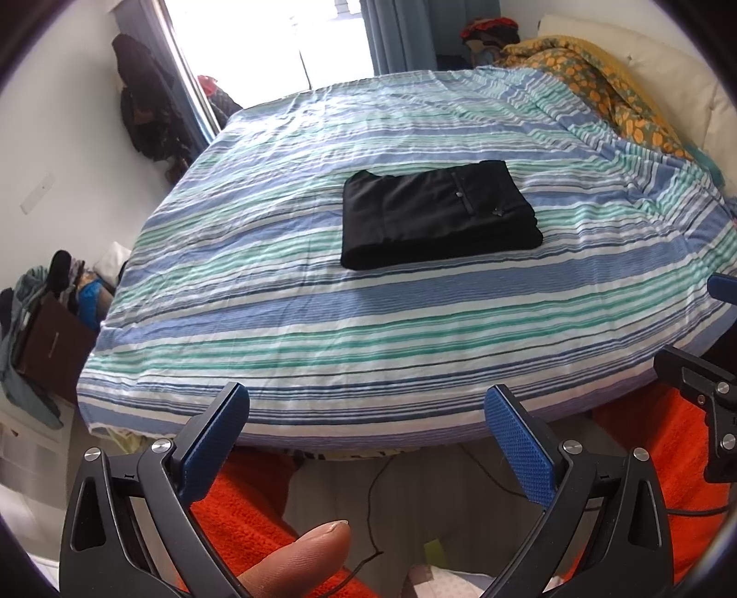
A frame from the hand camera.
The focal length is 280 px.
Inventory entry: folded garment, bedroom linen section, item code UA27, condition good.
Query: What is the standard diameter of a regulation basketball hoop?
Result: 18 inches (about 46 cm).
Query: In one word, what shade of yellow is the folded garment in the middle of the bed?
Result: Black.
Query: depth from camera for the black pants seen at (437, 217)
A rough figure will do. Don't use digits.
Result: fifteen inches
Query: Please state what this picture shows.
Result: The picture shows a folded black garment lying on a bed with a striped sheet, seen from above a pair of gripper jaws with blue pads.
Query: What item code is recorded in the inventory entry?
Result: The recorded item code is UA27.
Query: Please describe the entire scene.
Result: A bed covered with a blue, green and white striped sheet fills most of a bright room, and a folded black garment rests on it. A patterned orange-yellow cloth lies near the pale headboard, and a bright window with blue curtains is at the far side. In the foreground are black gripper parts with blue pads, a fingertip and bright orange-red fabric.
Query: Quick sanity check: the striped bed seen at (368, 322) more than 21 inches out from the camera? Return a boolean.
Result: false
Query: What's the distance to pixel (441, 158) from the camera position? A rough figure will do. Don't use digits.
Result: twenty-three inches
